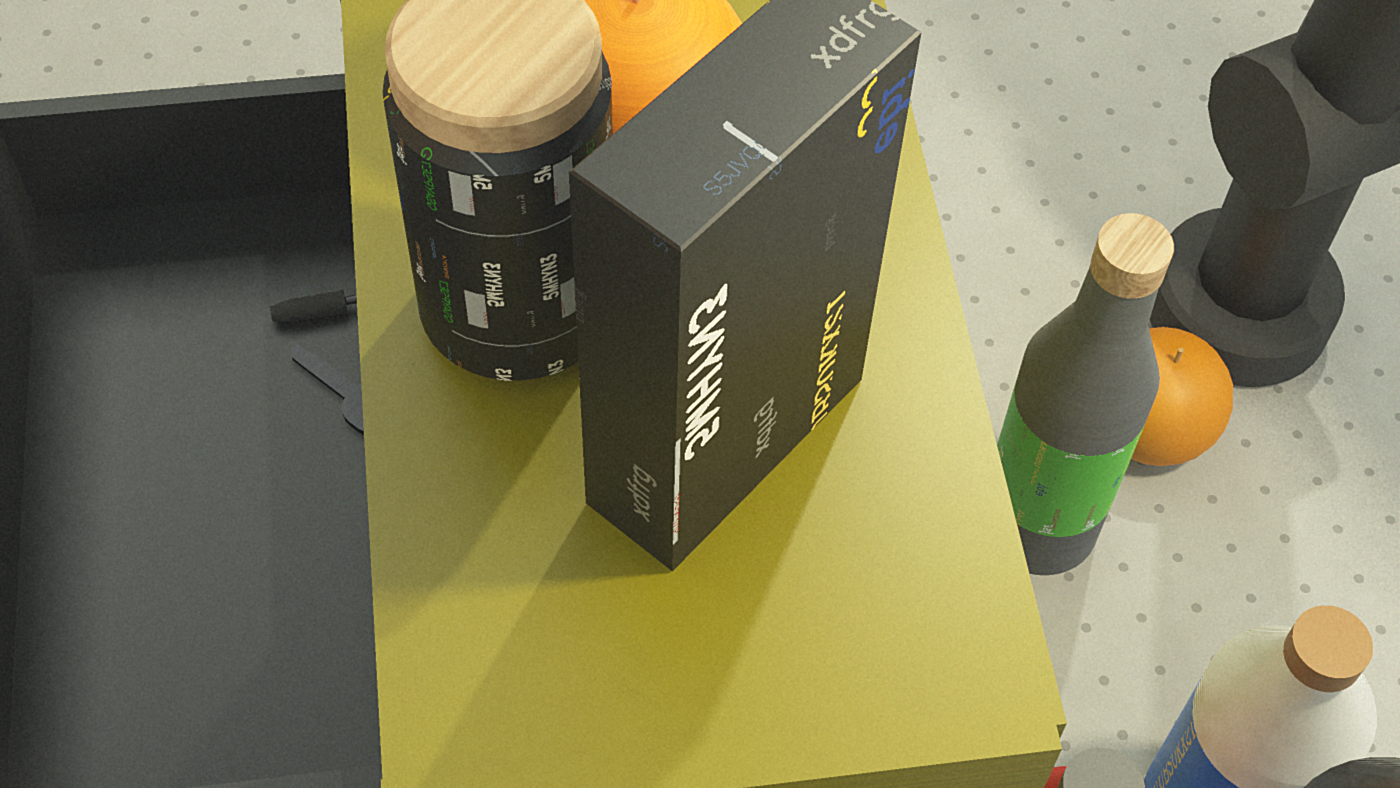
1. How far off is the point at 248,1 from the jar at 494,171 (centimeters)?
65.1 cm.
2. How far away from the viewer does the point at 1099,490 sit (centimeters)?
89.8 cm.
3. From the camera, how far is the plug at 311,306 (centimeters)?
77.4 cm.
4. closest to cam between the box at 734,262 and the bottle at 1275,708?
The box.
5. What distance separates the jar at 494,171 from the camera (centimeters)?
56.0 cm.
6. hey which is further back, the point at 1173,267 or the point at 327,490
The point at 1173,267.
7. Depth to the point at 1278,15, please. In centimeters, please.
116.8 cm.
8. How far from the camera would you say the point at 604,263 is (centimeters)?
51.0 cm.
